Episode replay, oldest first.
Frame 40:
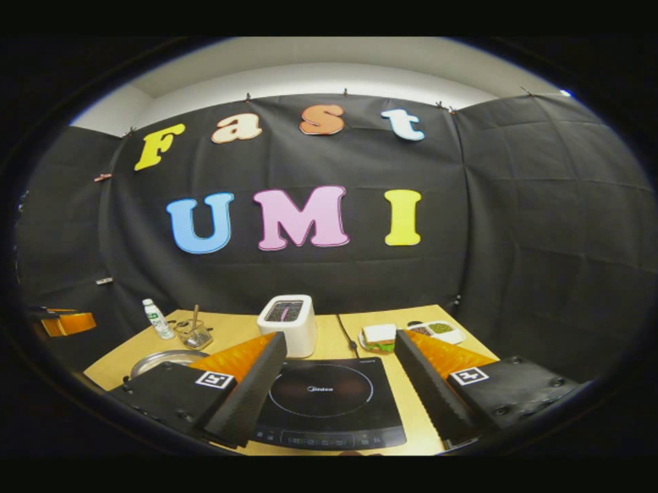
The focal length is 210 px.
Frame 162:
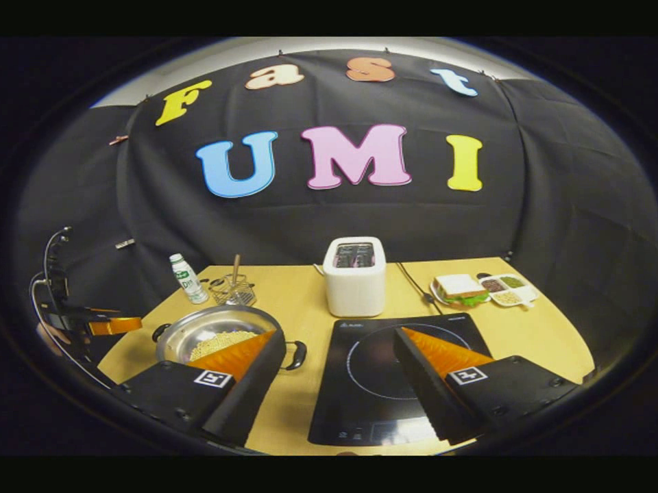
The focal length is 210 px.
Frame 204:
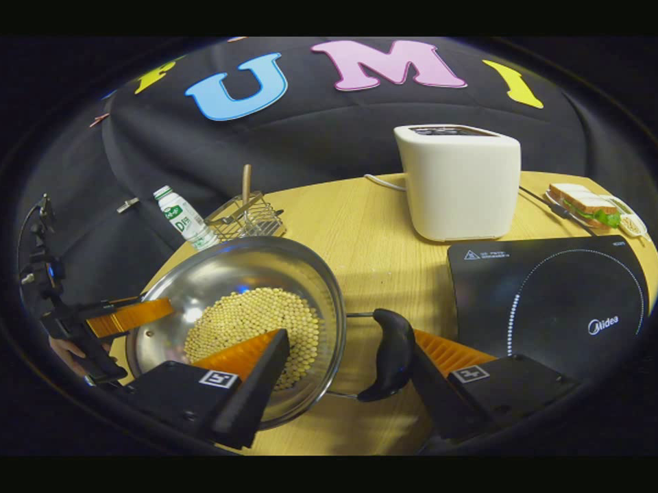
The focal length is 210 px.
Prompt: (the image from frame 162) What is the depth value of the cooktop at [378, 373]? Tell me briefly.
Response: It's about 24.7 centimeters away.

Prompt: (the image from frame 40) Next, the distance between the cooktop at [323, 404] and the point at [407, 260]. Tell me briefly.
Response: About 70.3 centimeters, straight-line.

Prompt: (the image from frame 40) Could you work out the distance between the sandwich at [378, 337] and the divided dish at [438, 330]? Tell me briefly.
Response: That's roughly 21.1 centimeters.

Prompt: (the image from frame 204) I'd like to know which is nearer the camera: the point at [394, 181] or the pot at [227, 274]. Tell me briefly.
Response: The pot at [227, 274] is closer to the camera.

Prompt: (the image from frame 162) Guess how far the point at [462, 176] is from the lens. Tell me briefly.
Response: 61.6 centimeters or so.

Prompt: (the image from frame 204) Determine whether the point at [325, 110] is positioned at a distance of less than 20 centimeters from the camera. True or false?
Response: False.

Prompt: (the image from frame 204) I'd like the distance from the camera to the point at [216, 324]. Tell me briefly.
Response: The camera is 19.3 centimeters from the point at [216, 324].

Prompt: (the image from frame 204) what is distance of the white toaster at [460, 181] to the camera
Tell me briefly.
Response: The camera is 16.7 centimeters from the white toaster at [460, 181].

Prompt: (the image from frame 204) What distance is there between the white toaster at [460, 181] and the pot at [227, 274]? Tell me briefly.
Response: Approximately 28.8 centimeters.

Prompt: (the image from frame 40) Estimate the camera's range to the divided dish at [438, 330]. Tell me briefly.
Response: Around 52.3 centimeters.

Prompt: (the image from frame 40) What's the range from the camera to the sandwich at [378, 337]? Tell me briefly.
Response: About 49.3 centimeters from the camera.

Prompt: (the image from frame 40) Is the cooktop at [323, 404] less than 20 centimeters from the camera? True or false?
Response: False.

